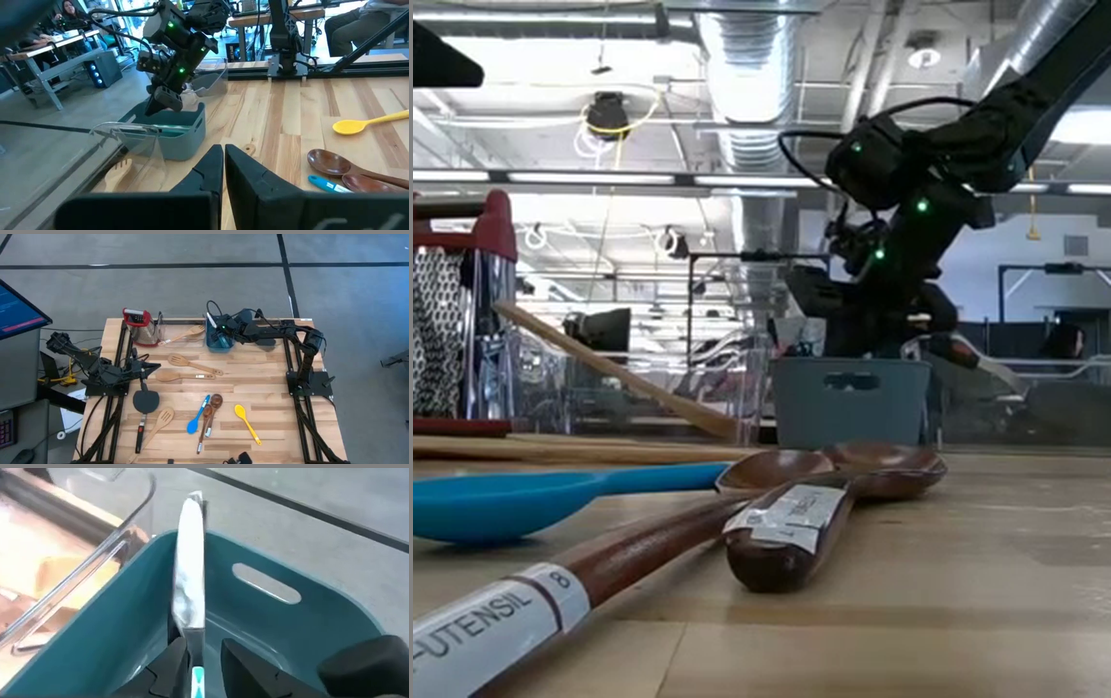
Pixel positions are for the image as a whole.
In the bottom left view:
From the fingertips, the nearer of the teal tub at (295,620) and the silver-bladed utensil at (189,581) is the silver-bladed utensil.
